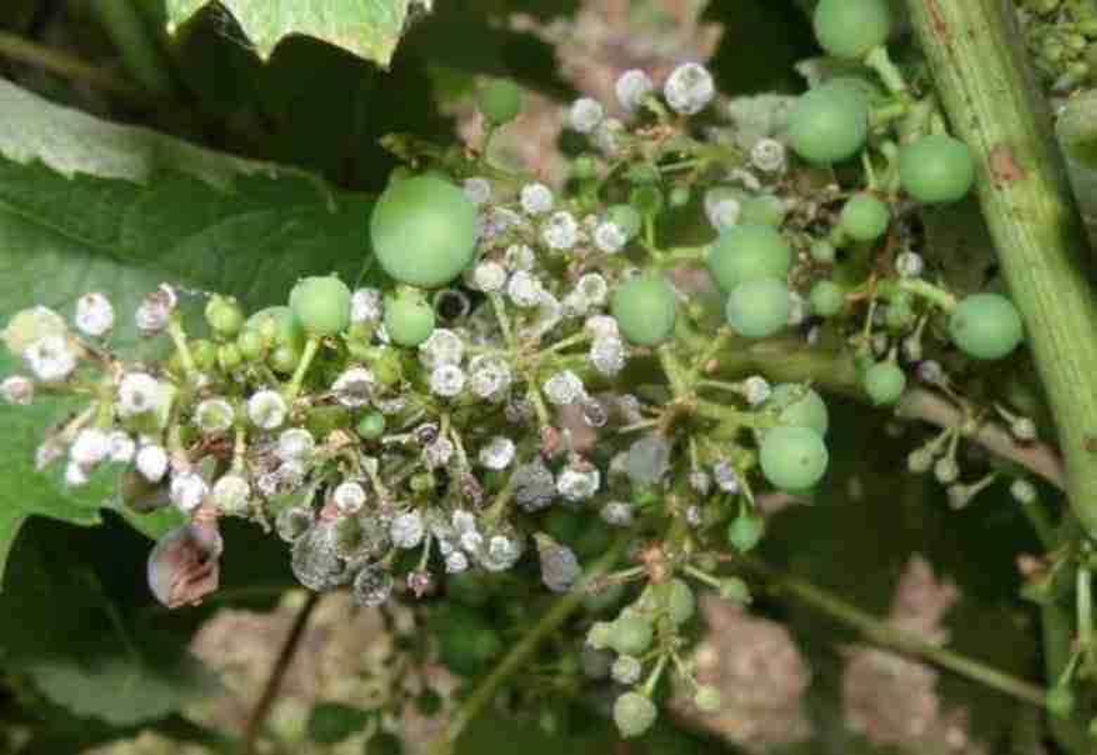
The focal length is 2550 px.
The unripe grape near 424,231: how wide?
11 mm
whats closer to the camera the grape stem near 895,636 or the unripe grape near 424,231
A. the grape stem
B. the unripe grape
B
What's the physical length of the grape stem near 895,636?
A. 195 mm
B. 49 mm
C. 25 mm
D. 98 mm
B
open gripper how much for the grape stem near 895,636?
3 mm
